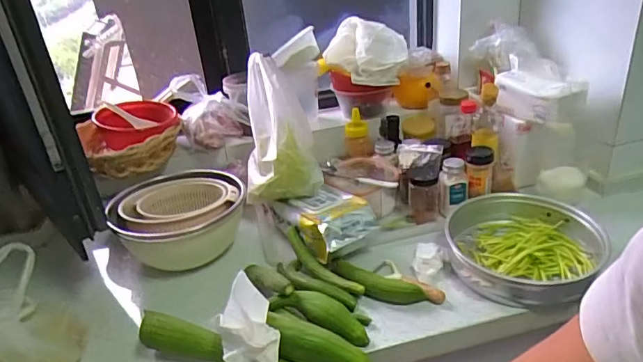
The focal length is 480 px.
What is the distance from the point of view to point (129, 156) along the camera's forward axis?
1.00 metres

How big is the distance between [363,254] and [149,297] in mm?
408

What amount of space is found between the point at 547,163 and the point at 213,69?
80.2 cm

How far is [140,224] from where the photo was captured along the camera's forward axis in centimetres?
82.7

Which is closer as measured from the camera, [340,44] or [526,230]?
[526,230]

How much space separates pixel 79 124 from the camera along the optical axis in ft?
3.55

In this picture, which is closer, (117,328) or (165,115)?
(117,328)

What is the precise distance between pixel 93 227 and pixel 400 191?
615 mm

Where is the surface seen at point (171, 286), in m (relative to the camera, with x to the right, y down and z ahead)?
(-0.282, 0.198, 0.909)

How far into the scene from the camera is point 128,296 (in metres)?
1.19

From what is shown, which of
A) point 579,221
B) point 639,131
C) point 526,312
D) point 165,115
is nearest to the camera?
point 526,312

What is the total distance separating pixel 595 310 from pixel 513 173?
0.76m

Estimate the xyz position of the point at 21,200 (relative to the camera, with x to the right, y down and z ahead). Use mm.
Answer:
(-643, 43, 1038)

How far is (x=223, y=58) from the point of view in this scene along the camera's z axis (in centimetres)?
117.9

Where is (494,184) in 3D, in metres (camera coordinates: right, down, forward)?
(0.358, 0.008, 1.002)

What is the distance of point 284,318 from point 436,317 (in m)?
0.24

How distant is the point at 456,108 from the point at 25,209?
967 mm

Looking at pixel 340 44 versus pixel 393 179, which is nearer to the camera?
pixel 393 179

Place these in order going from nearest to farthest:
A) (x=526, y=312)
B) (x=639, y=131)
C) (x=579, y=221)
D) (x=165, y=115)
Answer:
(x=526, y=312) < (x=579, y=221) < (x=639, y=131) < (x=165, y=115)

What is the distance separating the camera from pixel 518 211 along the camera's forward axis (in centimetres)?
95.3

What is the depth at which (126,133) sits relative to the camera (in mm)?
1054

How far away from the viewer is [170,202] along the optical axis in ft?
3.30

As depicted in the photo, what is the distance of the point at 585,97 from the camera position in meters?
0.93
